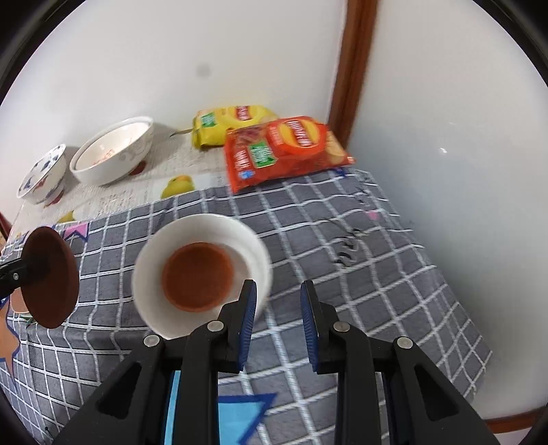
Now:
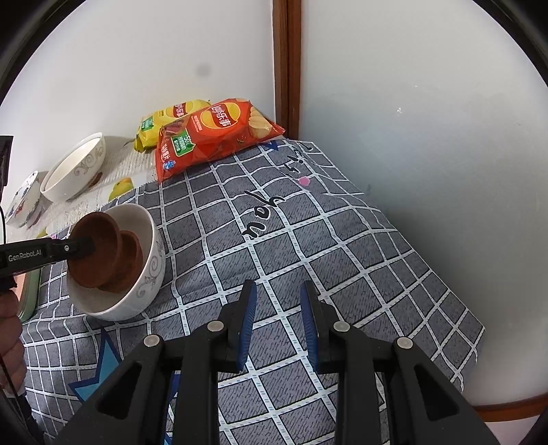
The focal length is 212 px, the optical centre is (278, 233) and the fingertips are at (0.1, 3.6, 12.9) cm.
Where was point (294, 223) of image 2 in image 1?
[375, 256]
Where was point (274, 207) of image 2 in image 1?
[358, 240]
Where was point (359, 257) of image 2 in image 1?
[419, 290]
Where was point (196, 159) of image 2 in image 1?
[274, 174]
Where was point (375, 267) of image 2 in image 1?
[428, 298]
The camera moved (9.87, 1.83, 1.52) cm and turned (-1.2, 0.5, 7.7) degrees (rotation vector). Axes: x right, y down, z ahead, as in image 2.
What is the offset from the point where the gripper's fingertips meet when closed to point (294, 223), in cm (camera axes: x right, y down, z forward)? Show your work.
Match in image 1: (375, 256)
Lens distortion: too large to triangulate
Estimated depth ≈ 21.8 cm
Right of the camera = (x - centre x) × depth / focal length = (294 - 278) × 21.8 / 212 = 1.6 cm
Down from the camera = (y - centre y) × depth / focal length = (223 - 233) × 21.8 / 212 = -1.0 cm
From the fingertips = (right, down, depth) - fingertips = (1.6, -1.0, 21.8) - (0.1, 3.6, 12.9) = (1.5, -4.6, 8.9) cm
Is that point where the fingertips would close? no
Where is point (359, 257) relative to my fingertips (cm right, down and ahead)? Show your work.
Match in image 1: (419, 290)
Lens distortion: too large to triangulate
Estimated depth ≈ 19.8 cm
Right of the camera ≈ 8.1 cm
Down from the camera ≈ 2.4 cm
From the fingertips = (right, down, depth) - fingertips = (8.1, 2.4, 19.8) - (0.1, 3.6, 12.9) = (8.0, -1.2, 6.9) cm
Is that point where the fingertips would close? no
